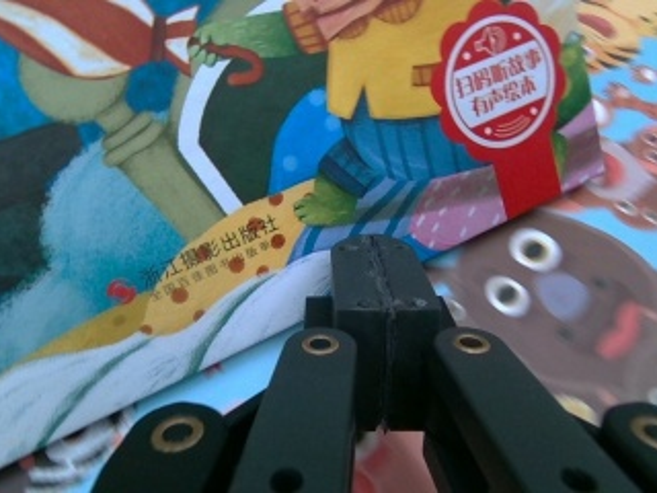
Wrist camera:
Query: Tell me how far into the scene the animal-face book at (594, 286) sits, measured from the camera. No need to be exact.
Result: 11cm
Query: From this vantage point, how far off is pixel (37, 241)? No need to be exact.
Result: 9cm
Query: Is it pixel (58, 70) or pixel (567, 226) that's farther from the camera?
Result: pixel (567, 226)
